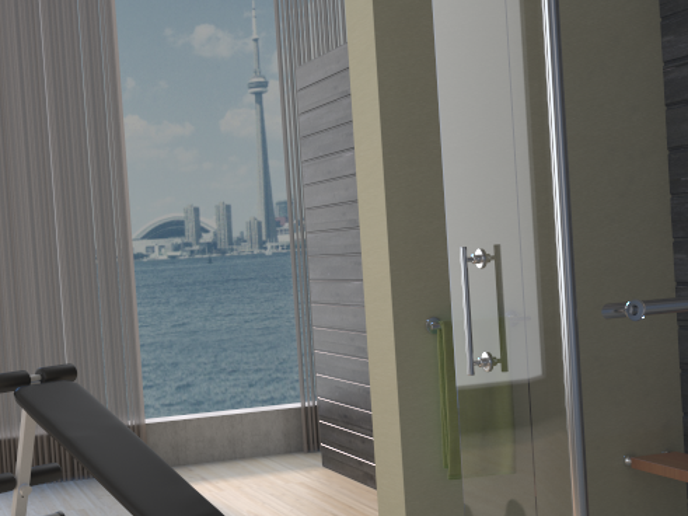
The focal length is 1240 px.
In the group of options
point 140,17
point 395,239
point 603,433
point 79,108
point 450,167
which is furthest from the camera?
point 140,17

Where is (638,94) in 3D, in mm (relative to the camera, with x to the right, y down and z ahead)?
(606, -337, 2635)

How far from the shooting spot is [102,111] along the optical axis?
6.76 m

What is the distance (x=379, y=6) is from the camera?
11.0 feet

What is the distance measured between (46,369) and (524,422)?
300 cm

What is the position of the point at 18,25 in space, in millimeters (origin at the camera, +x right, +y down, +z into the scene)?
(-1755, -1253, 6643)

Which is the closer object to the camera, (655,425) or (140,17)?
(655,425)

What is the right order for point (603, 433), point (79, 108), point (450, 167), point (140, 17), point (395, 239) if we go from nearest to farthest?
1. point (603, 433)
2. point (450, 167)
3. point (395, 239)
4. point (79, 108)
5. point (140, 17)

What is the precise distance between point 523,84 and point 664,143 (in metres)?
0.32

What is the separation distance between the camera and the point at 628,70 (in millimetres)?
2628

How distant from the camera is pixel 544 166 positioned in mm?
2617

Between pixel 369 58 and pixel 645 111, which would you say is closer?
pixel 645 111

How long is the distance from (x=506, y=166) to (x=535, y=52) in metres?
0.27

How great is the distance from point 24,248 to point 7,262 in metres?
0.12

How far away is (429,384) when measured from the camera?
3.39 m

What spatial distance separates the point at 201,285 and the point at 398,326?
1335 inches

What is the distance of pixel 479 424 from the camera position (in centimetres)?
297

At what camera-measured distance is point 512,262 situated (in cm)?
277

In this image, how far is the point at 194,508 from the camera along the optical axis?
186 inches

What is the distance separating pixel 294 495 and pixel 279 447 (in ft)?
4.06

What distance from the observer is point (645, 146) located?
2641 mm

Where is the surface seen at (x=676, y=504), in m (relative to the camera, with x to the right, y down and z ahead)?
(0.70, 0.52, 2.66)
